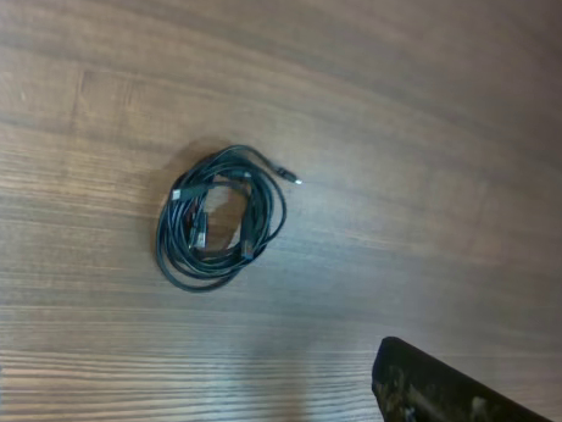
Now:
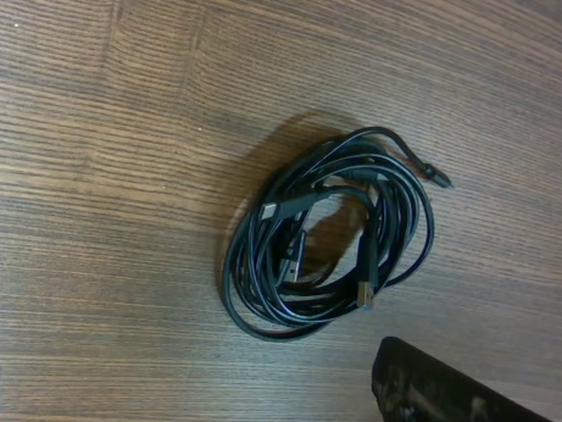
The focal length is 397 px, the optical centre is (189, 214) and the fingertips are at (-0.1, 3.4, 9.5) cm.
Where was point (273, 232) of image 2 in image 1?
[182, 210]
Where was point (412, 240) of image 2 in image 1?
[273, 214]
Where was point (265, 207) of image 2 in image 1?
[173, 193]
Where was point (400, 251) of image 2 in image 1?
[266, 222]
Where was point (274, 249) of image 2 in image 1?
[184, 221]
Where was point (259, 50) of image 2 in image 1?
[166, 104]
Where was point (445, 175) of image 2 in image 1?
[294, 174]
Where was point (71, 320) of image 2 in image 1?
[57, 279]
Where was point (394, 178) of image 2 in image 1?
[255, 175]
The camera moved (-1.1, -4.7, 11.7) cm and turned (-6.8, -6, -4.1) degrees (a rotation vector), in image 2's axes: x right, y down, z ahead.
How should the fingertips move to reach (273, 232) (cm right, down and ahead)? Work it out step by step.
Same point in image 1: (182, 210)
Lens distortion: small
Without the rotation = (182, 210) rotated by (6.8, 6, 4.1) degrees = (226, 163)
Shift in y = 163 - 232 = -69 px
Pixels from centre = 163 - 214 = -51 px
Depth = (focal length * move down - pixels from centre * move ahead) / shift = (397 * (-4.7) - (-51) * 11.7) / (-69) = (-1865.9 - (-596.7)) / (-69) = -1269.2 / (-69) = 18.4 cm
Right of the camera = (x - centre x) * depth / focal length = (273 - 189) * 18.4 / 397 = 3.9 cm
Down from the camera = (y - centre y) * depth / focal length = (232 - 214) * 18.4 / 397 = 0.8 cm
From the fingertips = (right, down, depth) - fingertips = (3.9, 0.8, 18.4) - (-0.1, 3.4, 9.5) = (4.0, -2.6, 8.9) cm
Between the fingers? no
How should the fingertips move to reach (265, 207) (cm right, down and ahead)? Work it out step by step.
Same point in image 1: (173, 193)
Lens distortion: small
Without the rotation = (173, 193) rotated by (6.8, 6, 4.1) degrees = (218, 146)
Shift in y = 146 - 207 = -61 px
Pixels from centre = 146 - 214 = -68 px
Depth = (focal length * move down - pixels from centre * move ahead) / shift = (397 * (-4.7) - (-68) * 11.7) / (-61) = (-1865.9 - (-795.6)) / (-61) = -1070.3 / (-61) = 17.5 cm
Right of the camera = (x - centre x) * depth / focal length = (265 - 189) * 17.5 / 397 = 3.4 cm
Down from the camera = (y - centre y) * depth / focal length = (207 - 214) * 17.5 / 397 = -0.3 cm
From the fingertips = (right, down, depth) - fingertips = (3.4, -0.3, 17.5) - (-0.1, 3.4, 9.5) = (3.5, -3.7, 8.0) cm
Between the fingers? no
